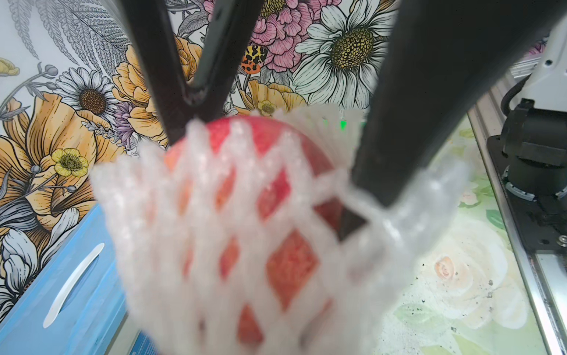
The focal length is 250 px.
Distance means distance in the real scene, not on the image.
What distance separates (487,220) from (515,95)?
163 mm

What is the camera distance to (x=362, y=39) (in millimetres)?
563

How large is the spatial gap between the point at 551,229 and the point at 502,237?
50 millimetres

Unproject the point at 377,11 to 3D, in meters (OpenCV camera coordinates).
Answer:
(0.197, -0.325, 0.518)

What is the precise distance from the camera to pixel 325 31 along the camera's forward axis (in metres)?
0.57

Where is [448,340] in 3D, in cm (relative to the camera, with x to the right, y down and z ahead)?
(19.6, 18.1, 28.3)

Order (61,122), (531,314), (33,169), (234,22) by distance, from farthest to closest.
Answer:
(61,122) → (33,169) → (531,314) → (234,22)

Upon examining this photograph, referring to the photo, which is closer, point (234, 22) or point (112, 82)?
point (234, 22)

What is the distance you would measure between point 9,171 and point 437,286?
0.72 metres

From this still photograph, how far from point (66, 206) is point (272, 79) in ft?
1.79

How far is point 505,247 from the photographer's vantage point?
0.32m

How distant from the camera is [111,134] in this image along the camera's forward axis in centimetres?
61.6

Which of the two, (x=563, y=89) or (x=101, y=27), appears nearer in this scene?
(x=563, y=89)

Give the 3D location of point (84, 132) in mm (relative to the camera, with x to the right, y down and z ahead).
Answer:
(-442, -93, 569)

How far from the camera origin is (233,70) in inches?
3.41

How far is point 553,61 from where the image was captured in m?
0.23

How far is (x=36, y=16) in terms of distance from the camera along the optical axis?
0.52 metres

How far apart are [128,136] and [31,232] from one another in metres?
0.27

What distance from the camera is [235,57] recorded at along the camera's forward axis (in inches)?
3.36

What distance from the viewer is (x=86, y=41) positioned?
0.59 metres

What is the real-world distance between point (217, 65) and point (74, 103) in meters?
0.65

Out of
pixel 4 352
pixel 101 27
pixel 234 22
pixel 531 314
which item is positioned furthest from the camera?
pixel 101 27

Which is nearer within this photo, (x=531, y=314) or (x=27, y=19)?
(x=531, y=314)
